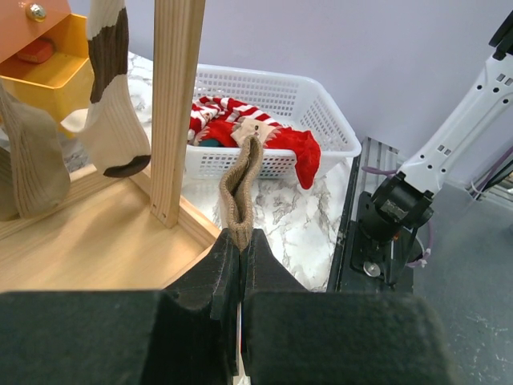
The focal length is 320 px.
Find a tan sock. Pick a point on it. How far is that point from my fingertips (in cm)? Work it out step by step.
Where the fingertips would meet: at (244, 236), depth ≈ 14.9 cm
Tan sock: at (42, 182), depth ≈ 37.7 cm
Ahead = object depth − fingertip depth = 37.7 − 14.9 = 22.8 cm
Right of the fingertips ≈ -25.7 cm
Down from the fingertips ≈ -3.6 cm
Total distance = √(ahead² + right² + down²) = √(22.8² + (-25.7)² + (-3.6)²) = 34.5 cm
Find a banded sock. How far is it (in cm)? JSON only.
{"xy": [111, 134], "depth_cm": 35.3}
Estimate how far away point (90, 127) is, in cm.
34.0
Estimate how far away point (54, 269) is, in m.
0.404
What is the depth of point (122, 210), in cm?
48.7
